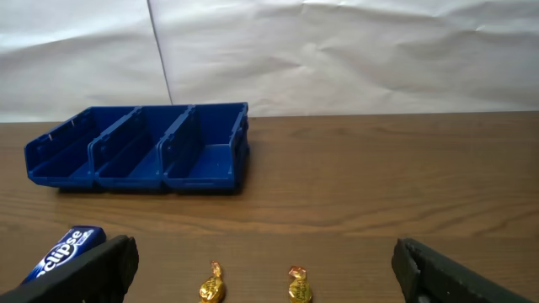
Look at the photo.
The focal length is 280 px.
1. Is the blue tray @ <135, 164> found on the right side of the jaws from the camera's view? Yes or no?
no
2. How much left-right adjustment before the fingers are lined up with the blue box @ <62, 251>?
21.7 centimetres left
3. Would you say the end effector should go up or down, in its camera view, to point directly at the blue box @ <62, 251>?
down
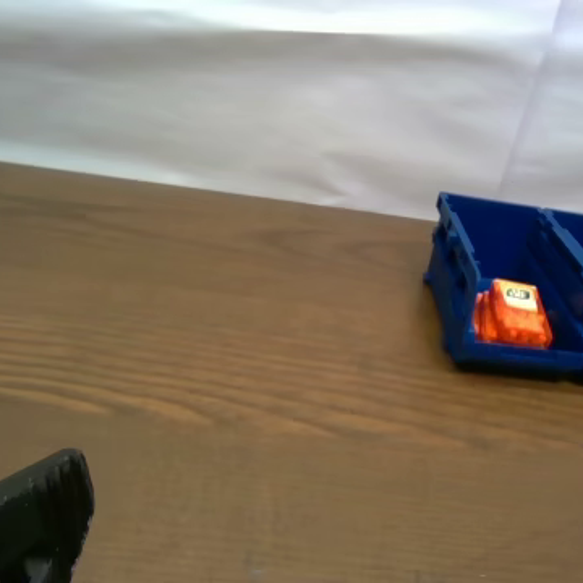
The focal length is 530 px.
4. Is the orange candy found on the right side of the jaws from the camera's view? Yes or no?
yes
